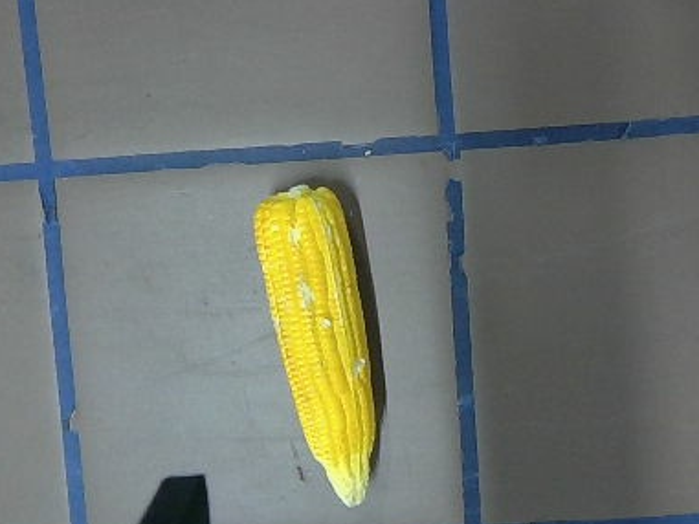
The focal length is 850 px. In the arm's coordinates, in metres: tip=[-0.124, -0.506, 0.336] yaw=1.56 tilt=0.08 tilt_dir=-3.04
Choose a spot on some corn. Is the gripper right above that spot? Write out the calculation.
Corn: at (303, 239)
Spot straight below the gripper: (427, 262)
Offset right in the picture ~ -0.067 m
Offset up in the picture ~ 0.019 m
Picture right, in the arm's axes = (cos(yaw), sin(yaw)) = (cos(1.56), sin(1.56)) = (0.011, 1.000)
Picture up, in the arm's axes = (-sin(yaw), cos(yaw)) = (-1.000, 0.011)
Move = offset right * picture right + offset up * picture up = -0.067 * (0.011, 1.000) + 0.019 * (-1.000, 0.011) = (-0.020, -0.067) m
New position = tip + move = (-0.124, -0.506) + (-0.020, -0.067) = (-0.144, -0.573) m
Length of the move = sqrt((-0.020)**2 + (-0.067)**2) = 0.070 m
Lined up (within 0.02 m)? 0.070 >= 0.02, so no
